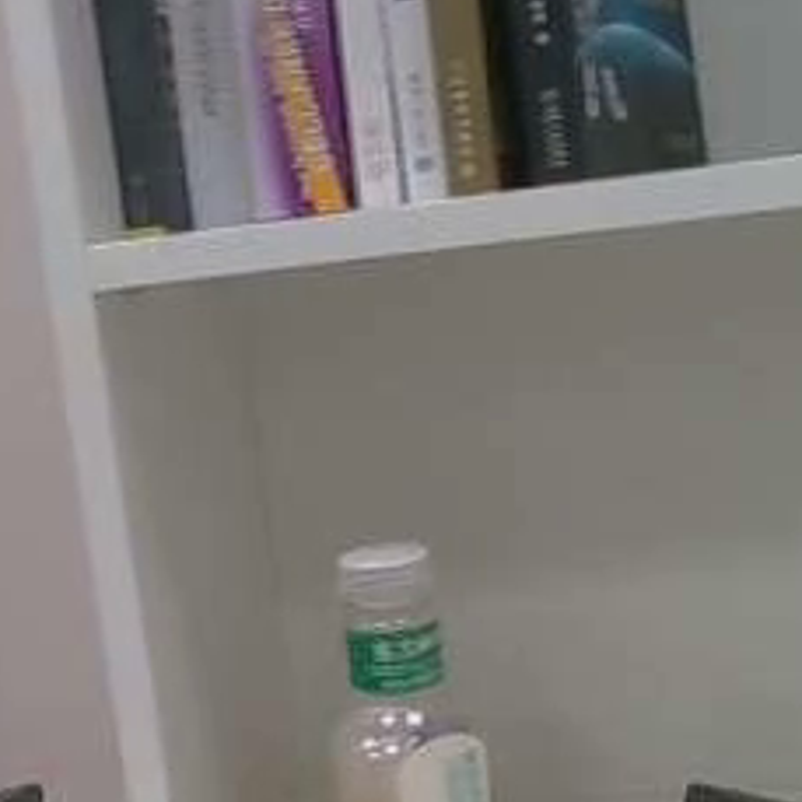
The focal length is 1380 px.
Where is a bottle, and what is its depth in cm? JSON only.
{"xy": [411, 765], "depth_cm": 56.5}
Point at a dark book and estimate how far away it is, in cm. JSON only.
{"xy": [590, 12], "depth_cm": 56.5}
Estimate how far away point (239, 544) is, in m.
0.728
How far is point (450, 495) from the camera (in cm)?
77.4
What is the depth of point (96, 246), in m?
0.540
